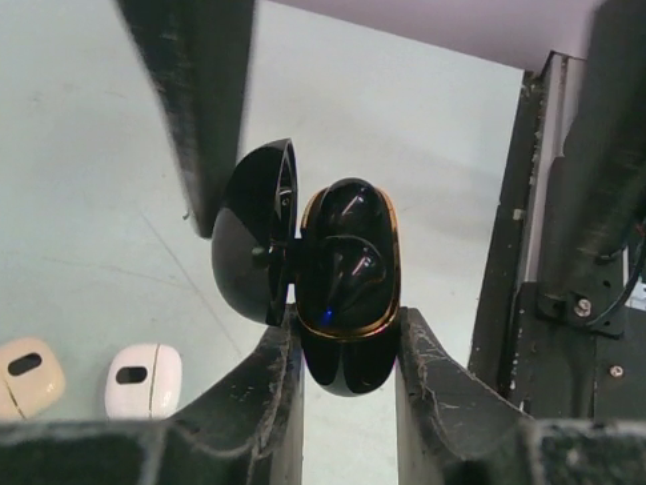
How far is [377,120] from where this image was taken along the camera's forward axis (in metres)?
0.589

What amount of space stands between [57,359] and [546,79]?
0.604 meters

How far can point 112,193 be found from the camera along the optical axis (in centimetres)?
49.8

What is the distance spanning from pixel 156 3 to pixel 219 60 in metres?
0.026

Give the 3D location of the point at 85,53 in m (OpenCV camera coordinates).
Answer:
(-0.249, -0.199, 0.625)

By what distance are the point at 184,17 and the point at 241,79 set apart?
40 mm

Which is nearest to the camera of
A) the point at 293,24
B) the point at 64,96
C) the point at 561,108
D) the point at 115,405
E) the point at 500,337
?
the point at 115,405

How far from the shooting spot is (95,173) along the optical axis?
1.676 ft

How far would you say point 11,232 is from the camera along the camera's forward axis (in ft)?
1.523

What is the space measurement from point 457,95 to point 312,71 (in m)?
0.164

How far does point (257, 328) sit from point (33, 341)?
0.474 ft

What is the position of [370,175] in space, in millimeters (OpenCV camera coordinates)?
(46, -63, 537)

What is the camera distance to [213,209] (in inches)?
5.79

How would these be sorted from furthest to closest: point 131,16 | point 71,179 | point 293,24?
1. point 293,24
2. point 71,179
3. point 131,16

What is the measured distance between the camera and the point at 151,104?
57.7 cm

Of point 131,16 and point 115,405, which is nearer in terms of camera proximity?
point 131,16

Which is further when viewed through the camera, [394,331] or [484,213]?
[484,213]

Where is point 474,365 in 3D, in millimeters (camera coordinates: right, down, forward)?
(114, 92, 420)

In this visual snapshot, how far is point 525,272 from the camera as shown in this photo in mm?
472

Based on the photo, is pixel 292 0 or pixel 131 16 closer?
pixel 131 16

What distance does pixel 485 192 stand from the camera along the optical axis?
533mm

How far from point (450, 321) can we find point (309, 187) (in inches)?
6.98

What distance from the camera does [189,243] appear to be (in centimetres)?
46.8
